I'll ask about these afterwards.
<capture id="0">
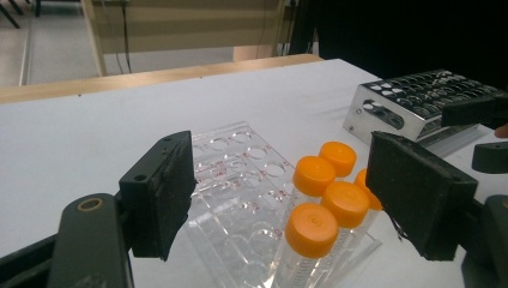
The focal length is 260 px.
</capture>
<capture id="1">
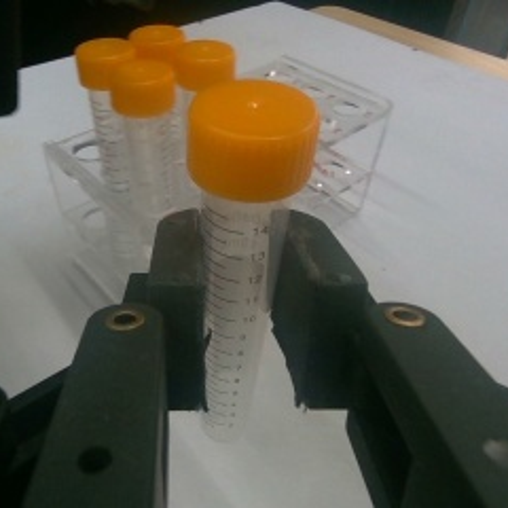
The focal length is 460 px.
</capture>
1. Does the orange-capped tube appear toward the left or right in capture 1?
left
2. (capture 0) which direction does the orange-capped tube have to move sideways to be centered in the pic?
left
